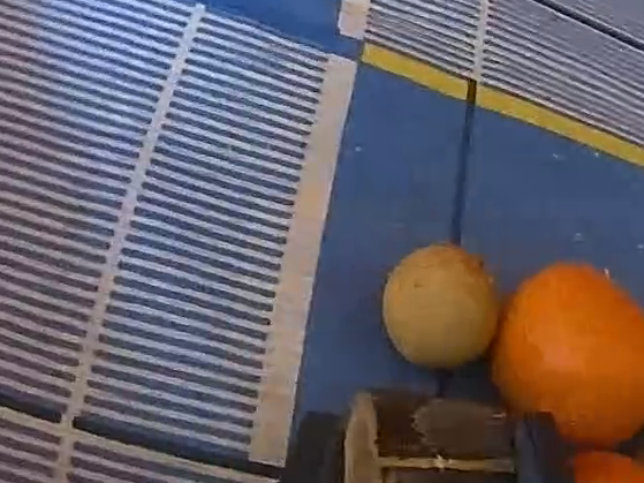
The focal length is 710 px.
If a reach ended at the large orange near (x=581, y=353) instead of the round tan fruit near (x=440, y=306), which way must the arm go to fix it, right or left?

Left

Tallying items from right to left across the image, does the large orange near (x=581, y=353) get tallied before the round tan fruit near (x=440, y=306)?

Yes

